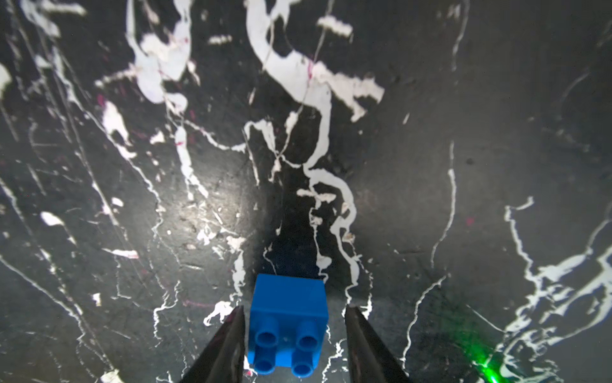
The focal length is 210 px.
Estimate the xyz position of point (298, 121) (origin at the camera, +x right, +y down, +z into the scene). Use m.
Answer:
(0.000, -0.024, 0.076)

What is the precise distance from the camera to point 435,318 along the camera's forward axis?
0.366 feet

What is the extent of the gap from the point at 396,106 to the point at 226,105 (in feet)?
0.193

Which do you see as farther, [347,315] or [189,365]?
[189,365]

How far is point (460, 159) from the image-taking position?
0.266 feet

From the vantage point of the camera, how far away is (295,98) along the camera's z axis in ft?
0.240

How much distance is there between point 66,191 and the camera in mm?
85

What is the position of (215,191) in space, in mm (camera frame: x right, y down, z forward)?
(-33, -1, 85)

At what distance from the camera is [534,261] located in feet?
0.323

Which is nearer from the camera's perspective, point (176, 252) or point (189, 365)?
point (176, 252)

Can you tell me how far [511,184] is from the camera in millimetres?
85

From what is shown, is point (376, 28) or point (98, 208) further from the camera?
point (98, 208)

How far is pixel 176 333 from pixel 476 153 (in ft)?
0.530

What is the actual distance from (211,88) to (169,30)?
0.062 feet

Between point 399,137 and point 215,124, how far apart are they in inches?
2.62

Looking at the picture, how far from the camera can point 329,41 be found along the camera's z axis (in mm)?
67

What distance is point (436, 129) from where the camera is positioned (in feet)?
0.253

